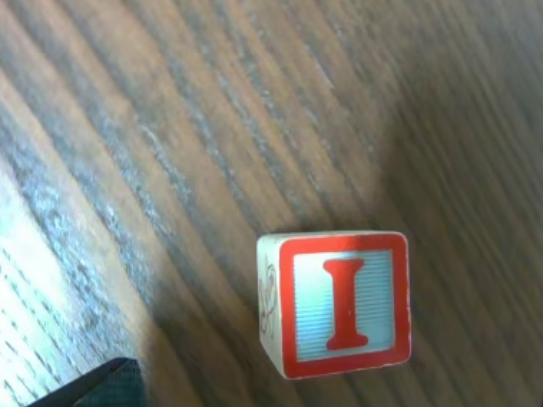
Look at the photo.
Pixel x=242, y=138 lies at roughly 0.127 m from the camera.
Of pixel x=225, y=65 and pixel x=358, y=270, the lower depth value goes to pixel x=358, y=270.
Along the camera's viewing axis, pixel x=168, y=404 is 0.121 m out.
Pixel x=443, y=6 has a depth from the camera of 0.139 m.
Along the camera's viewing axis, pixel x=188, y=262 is 0.123 m out.
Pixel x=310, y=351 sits 0.097 m from the camera.
